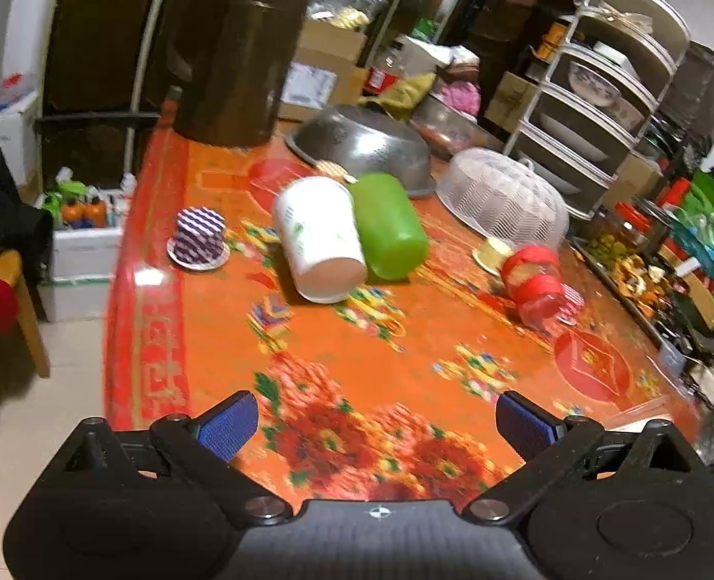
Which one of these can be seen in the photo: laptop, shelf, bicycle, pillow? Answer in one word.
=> Shelf
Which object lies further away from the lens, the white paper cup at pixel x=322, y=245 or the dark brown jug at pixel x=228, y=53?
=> The dark brown jug.
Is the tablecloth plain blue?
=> No, it's orange with flowers.
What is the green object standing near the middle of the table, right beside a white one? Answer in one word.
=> Cup
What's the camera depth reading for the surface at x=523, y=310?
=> 35.7 centimeters.
